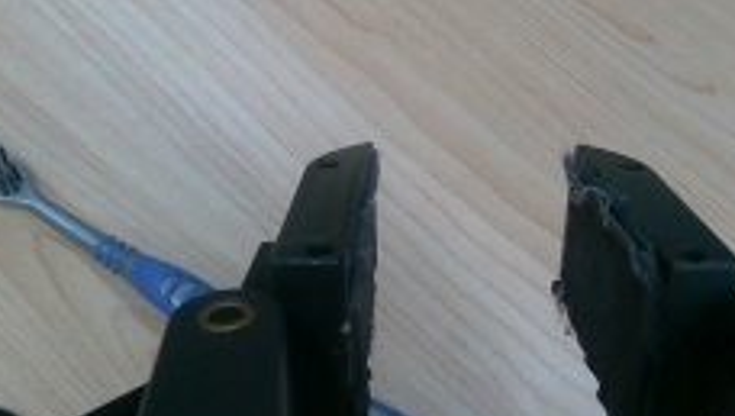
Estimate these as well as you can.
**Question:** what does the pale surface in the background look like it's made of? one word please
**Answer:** wood

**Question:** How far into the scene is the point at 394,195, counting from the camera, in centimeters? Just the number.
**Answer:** 23

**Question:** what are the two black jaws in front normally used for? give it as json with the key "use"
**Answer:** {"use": "gripping objects"}

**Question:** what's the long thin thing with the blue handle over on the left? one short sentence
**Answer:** it looks like a toothbrush.

